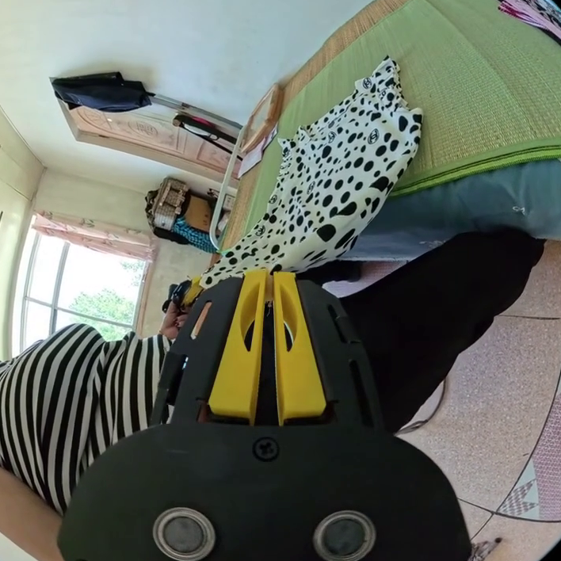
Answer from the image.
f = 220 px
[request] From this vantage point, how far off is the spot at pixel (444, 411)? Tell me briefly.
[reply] 0.65 meters or so.
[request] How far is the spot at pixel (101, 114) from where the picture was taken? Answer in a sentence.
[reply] The spot at pixel (101, 114) sits about 1.27 meters away.
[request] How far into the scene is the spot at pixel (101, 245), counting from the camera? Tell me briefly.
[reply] Looks like 2.55 meters.
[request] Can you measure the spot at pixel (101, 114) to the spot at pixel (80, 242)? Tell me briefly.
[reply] Approximately 1.97 meters.
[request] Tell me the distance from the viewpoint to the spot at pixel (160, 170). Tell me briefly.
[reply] Approximately 2.27 meters.
